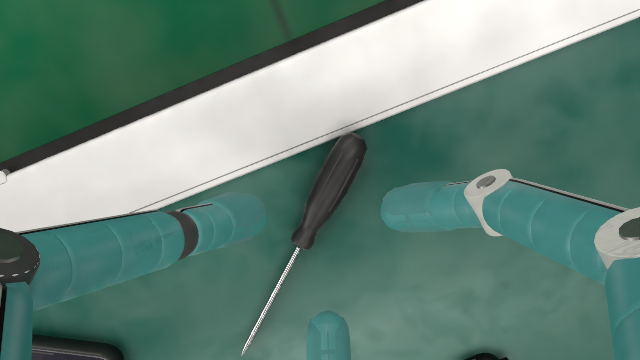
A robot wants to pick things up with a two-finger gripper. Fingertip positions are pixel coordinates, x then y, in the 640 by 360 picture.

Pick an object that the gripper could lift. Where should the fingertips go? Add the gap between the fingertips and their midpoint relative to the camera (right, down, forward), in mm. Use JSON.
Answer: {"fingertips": [[292, 178], [350, 214]], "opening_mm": 33, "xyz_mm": [1, 8, 245]}

